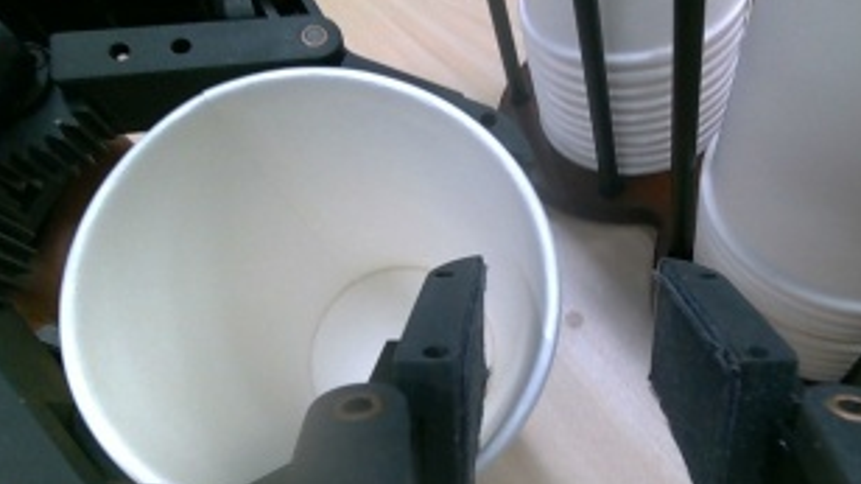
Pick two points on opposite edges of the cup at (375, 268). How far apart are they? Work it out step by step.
Real span ≈ 7.4 cm
Endpoints: (64, 315), (550, 243)
Apparent span = sqrt((550 - 64)^2 + (315 - 243)^2) = 491 px
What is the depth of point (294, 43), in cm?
11.0
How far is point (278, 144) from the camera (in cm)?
11.2
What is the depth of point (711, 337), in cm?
7.8
